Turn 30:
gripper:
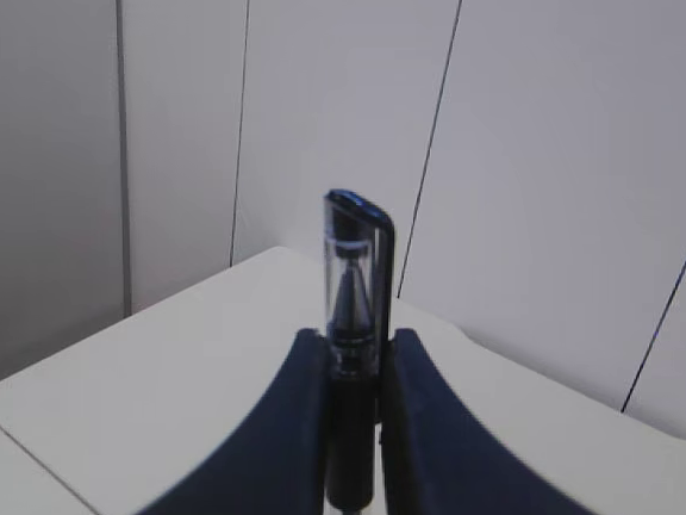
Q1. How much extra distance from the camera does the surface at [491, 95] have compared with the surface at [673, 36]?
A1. 0.156 meters

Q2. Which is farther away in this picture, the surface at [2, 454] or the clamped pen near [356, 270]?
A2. the surface at [2, 454]

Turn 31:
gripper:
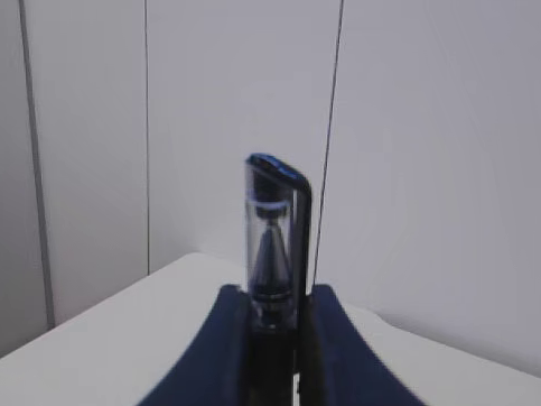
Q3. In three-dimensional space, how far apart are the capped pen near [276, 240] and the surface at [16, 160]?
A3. 1.353 meters

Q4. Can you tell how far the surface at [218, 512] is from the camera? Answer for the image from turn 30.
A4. 0.064 meters

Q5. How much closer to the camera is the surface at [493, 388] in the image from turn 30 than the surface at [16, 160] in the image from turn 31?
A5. 0.404 meters

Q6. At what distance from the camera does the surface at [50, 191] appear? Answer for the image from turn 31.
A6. 1.384 meters

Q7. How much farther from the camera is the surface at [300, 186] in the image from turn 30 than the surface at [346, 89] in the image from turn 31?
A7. 0.251 meters

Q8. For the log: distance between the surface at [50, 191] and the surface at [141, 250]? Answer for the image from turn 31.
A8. 0.307 meters

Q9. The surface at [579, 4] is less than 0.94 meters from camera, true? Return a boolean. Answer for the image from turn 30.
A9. true

